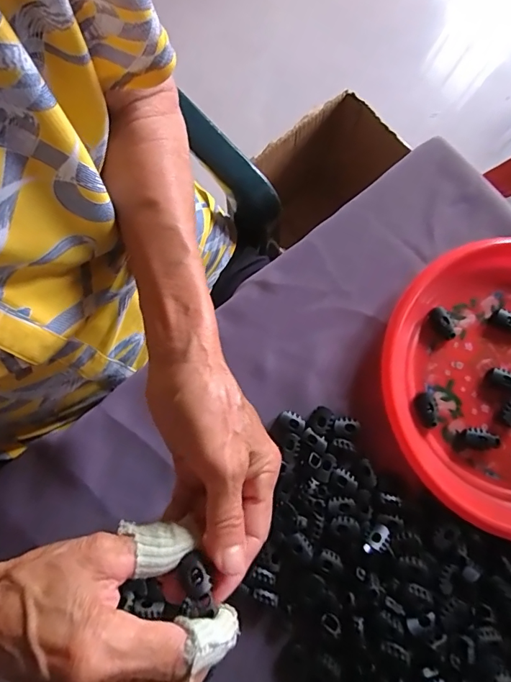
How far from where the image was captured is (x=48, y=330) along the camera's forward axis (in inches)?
12.07

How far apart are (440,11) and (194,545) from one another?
57.16 inches

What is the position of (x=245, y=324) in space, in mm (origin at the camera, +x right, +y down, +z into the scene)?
(-8, -18, 392)

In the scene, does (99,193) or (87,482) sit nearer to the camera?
(99,193)

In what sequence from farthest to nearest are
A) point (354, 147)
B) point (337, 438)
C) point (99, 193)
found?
point (354, 147)
point (337, 438)
point (99, 193)

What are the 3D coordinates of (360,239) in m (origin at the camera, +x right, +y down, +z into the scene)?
(0.096, -0.097, 0.405)

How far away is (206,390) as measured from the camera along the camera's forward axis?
25.4 cm

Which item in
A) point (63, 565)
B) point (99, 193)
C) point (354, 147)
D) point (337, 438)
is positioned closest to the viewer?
point (63, 565)

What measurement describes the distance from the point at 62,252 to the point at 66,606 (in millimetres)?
195

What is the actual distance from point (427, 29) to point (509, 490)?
1.389 metres

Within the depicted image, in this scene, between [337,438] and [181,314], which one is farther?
[337,438]

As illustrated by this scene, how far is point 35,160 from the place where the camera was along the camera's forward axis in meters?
0.222

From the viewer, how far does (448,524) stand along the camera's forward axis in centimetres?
36.4

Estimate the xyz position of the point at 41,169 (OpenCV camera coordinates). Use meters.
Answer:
(-0.114, -0.093, 0.228)

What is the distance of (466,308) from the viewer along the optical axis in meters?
0.393

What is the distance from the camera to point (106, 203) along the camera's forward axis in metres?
0.284

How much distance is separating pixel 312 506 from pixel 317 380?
96 mm

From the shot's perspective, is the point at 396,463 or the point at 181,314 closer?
the point at 181,314

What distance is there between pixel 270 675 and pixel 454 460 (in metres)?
0.211

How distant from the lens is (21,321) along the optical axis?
0.294 m

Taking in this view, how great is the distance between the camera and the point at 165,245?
284mm

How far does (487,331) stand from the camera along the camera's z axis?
0.391 m

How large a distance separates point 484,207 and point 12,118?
15.18 inches
